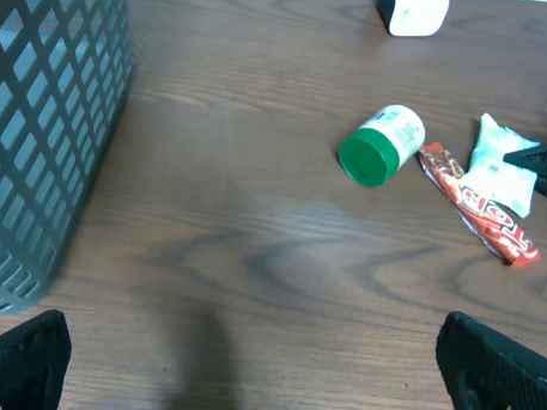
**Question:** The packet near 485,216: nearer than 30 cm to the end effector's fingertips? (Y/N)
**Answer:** N

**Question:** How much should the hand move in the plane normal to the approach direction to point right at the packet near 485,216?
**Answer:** 26.7 cm right, then 14.2 cm down

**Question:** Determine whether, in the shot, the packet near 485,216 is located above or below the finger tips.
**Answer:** above

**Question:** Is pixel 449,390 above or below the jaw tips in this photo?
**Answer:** below

